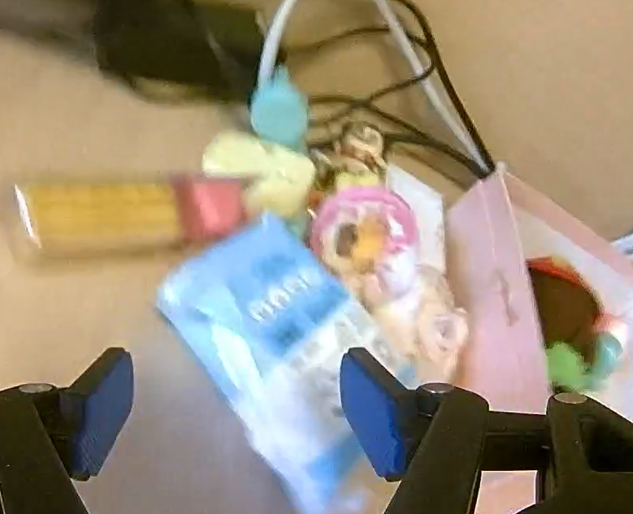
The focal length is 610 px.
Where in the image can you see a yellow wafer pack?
(120,209)

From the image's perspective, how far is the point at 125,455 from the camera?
0.666ft

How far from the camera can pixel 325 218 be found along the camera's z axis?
303mm

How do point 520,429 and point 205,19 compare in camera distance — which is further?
point 205,19

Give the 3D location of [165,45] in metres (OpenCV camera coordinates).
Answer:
(-0.082, -0.117, 0.315)

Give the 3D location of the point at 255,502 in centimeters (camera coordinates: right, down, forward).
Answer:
(-2.1, 9.5, 22.2)

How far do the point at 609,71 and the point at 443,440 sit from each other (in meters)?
0.399

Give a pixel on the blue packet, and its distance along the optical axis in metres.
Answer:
(275, 319), 0.235 metres

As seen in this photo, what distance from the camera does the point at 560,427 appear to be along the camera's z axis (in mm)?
87

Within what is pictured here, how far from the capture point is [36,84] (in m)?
0.284

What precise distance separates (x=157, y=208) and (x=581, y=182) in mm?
362

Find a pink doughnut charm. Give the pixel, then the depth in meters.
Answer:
(360, 238), 0.310 meters

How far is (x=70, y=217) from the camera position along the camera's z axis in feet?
0.698

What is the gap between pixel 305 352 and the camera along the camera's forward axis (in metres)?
0.231

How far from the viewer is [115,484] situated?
19.5 centimetres

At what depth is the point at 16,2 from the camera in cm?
30.9

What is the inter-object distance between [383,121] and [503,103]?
90mm

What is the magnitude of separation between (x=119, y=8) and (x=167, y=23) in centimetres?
3.0

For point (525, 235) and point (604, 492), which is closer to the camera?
point (604, 492)

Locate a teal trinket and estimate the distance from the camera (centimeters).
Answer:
(279, 108), 30.3 centimeters

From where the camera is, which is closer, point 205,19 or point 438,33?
point 205,19
